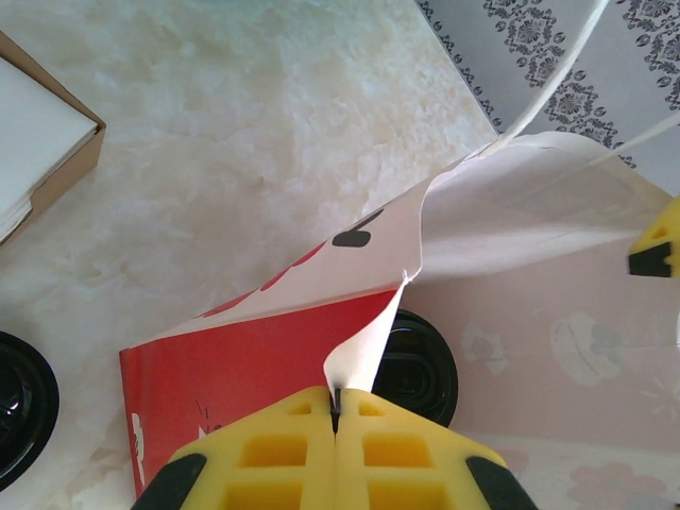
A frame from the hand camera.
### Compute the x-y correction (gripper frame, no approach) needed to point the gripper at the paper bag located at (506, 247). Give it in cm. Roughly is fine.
Right by 10 centimeters, then down by 3 centimeters

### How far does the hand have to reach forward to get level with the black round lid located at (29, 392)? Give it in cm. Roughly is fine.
10 centimeters

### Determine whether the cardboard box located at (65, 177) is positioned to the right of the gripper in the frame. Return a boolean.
False

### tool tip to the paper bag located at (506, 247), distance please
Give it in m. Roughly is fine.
0.18 meters

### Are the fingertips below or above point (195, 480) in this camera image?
Above

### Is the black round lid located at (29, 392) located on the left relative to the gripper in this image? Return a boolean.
True

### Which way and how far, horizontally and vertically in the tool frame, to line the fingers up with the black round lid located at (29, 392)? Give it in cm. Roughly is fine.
Left by 17 centimeters, then down by 9 centimeters

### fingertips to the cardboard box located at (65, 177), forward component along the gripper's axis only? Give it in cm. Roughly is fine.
19 centimeters

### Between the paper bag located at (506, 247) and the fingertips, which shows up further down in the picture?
The fingertips

